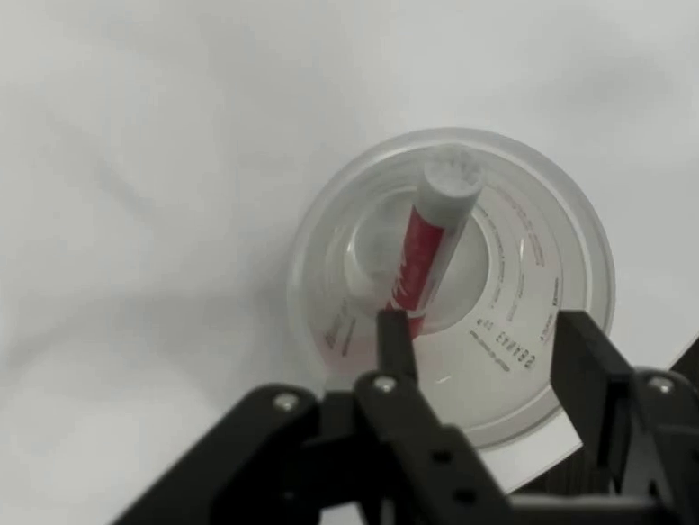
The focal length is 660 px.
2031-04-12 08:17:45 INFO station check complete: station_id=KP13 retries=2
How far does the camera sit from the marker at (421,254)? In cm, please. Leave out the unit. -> 21.2
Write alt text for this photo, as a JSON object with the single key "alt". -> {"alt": "A black gripper reaches toward a clear plastic cup holding a red and white tube, on a white surface."}
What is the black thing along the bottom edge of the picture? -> It is a gripper with two dark fingers.
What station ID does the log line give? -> KP13
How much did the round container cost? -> The photo doesn't show what it cost, so I can't tell.
